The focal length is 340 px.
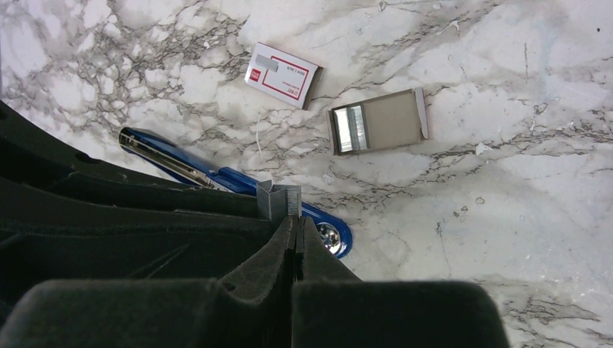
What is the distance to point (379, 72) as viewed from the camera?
267mm

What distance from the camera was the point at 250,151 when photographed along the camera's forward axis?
0.33m

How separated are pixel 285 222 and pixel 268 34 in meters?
0.23

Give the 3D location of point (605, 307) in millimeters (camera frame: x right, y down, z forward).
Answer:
(191, 85, 206)

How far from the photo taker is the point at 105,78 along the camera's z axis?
435mm

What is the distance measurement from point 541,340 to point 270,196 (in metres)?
0.22

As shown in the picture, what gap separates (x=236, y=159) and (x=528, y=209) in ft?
0.83

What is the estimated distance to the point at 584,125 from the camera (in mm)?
207

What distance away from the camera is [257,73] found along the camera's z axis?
309 mm

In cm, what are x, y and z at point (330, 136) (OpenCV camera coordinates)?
(2.0, -3.1, 27.8)

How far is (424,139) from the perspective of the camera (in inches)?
9.96

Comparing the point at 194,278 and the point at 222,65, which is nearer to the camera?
the point at 194,278

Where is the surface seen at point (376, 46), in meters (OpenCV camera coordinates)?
(0.056, -0.101, 0.267)

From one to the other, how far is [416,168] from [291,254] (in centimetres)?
18.4

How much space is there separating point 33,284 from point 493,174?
25.5 centimetres

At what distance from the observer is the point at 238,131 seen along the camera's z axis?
33.7 cm

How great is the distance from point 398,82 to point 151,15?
0.983ft

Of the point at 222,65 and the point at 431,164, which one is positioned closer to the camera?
the point at 431,164

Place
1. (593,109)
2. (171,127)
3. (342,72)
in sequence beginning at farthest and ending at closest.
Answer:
(171,127)
(342,72)
(593,109)

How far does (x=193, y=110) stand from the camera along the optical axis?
14.33 inches

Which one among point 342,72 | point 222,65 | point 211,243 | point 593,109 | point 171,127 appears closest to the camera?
point 211,243

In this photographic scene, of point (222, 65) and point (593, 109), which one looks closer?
point (593, 109)

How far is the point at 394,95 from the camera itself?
0.853ft
